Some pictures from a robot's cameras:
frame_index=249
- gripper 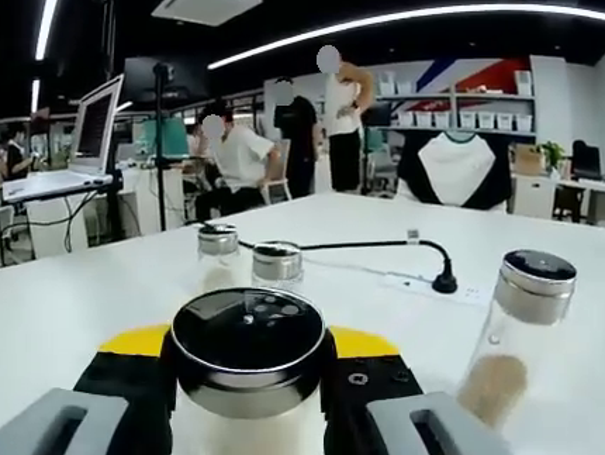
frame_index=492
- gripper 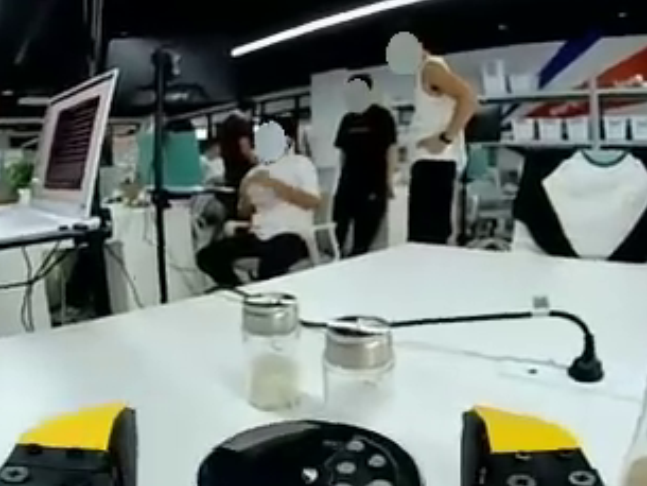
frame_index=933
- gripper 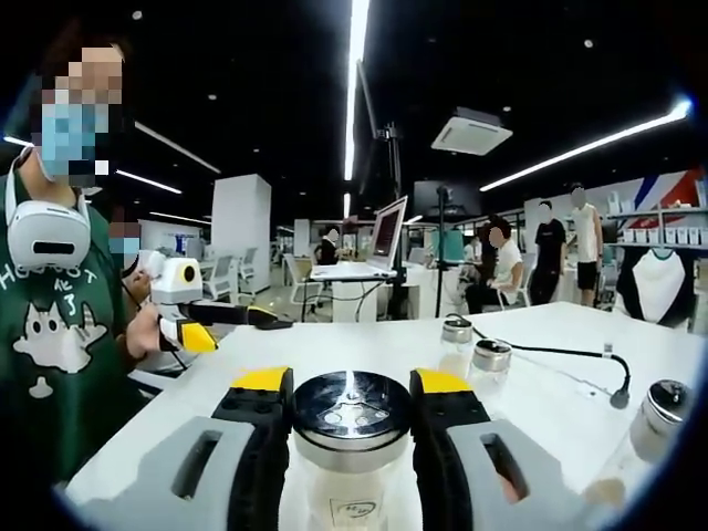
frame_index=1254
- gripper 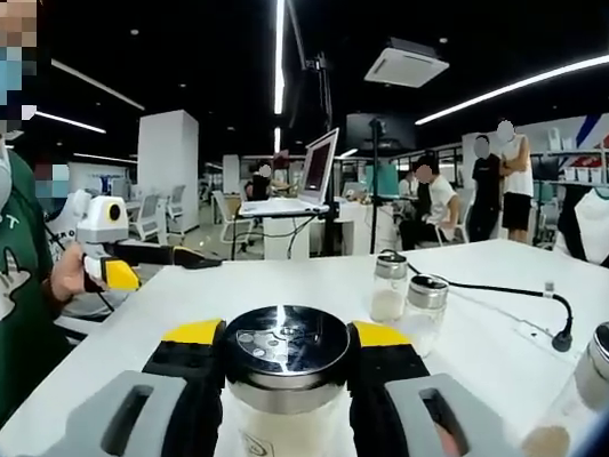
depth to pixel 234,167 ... 196.1 inches.
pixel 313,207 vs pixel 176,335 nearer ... Pixel 176,335.
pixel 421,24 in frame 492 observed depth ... 184.9 inches.
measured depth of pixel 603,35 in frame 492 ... 147.5 inches.
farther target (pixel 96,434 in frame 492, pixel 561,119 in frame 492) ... Pixel 561,119 in frame 492.
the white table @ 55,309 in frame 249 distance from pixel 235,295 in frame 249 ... 12.0 inches.
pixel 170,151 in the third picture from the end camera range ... 70.2 inches.
